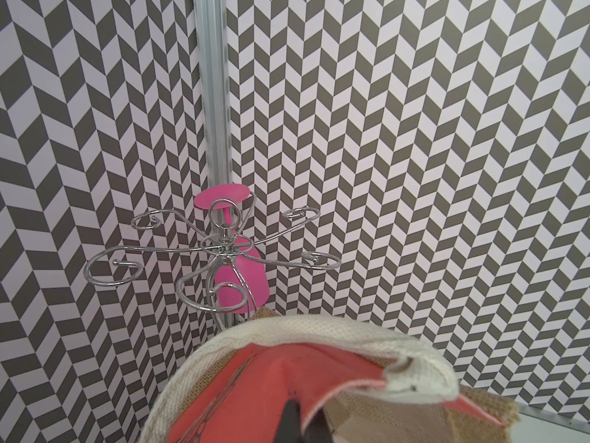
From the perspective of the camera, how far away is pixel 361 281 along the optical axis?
536 mm

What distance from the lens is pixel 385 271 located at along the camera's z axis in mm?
515

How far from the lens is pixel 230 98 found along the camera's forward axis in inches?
17.83

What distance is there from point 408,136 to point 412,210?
0.10 meters

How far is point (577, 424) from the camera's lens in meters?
0.52

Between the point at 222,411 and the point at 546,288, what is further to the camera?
the point at 546,288

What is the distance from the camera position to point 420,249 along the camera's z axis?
1.587 feet

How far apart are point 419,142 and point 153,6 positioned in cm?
36.1

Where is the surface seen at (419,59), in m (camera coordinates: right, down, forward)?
(0.153, -0.186, 0.385)

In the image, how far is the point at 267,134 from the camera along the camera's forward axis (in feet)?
1.52

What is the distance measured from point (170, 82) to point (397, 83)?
29.2 centimetres

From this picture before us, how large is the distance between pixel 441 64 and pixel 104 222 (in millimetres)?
436

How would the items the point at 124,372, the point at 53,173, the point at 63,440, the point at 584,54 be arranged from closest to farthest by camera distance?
the point at 53,173, the point at 63,440, the point at 584,54, the point at 124,372

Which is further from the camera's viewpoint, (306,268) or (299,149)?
(306,268)

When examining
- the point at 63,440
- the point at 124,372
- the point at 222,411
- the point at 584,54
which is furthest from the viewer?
the point at 124,372

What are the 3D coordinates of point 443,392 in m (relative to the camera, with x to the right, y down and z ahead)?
(0.045, 0.049, 0.090)

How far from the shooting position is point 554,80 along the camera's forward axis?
0.36m

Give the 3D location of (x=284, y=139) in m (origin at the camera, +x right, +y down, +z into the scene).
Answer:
(-0.015, -0.115, 0.462)

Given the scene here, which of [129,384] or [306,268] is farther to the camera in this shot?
[306,268]

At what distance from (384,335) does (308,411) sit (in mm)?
36

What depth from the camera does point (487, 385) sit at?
1.785 ft

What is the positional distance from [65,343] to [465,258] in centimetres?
54.0

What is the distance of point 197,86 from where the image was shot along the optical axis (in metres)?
0.44
